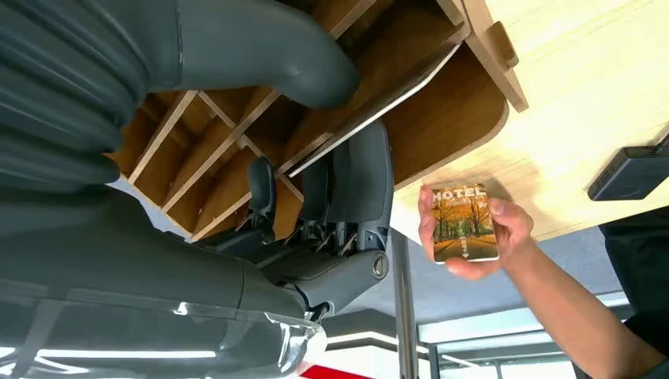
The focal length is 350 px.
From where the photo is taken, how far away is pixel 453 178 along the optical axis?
1.546ft

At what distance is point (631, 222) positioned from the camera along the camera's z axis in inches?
29.18
